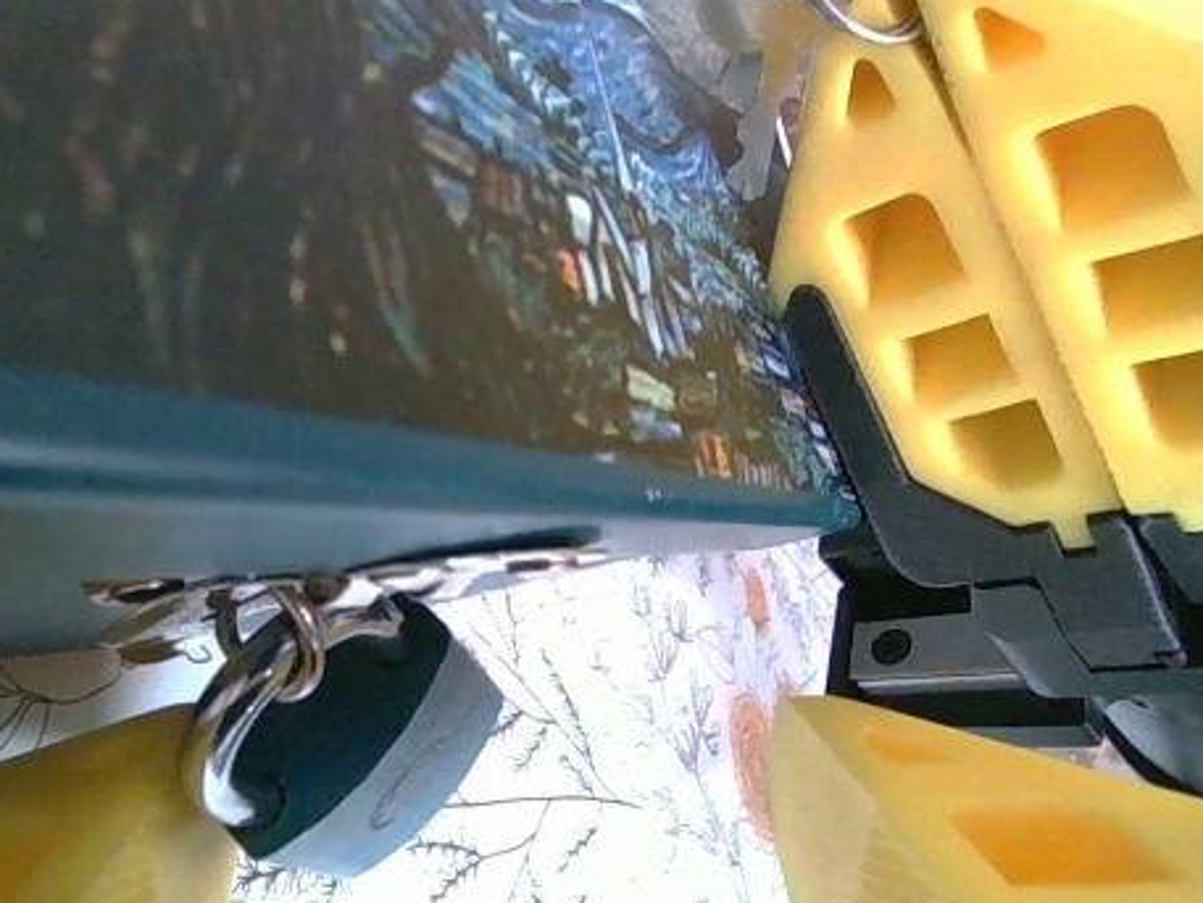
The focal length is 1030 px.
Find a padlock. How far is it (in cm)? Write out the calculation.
Position in the image: (330, 777)
Endpoints: (237, 839), (469, 657)
Size in the image = √((469 - 237)² + (839 - 657)²) = 295 px
Physical size ≈ 2.6 cm
Distance from the camera = focal length × physical size / size in the image = 1030 × 2.6 / 295 = 9.1 cm
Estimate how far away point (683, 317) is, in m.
0.080
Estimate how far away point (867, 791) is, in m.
0.071
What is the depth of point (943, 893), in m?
0.060
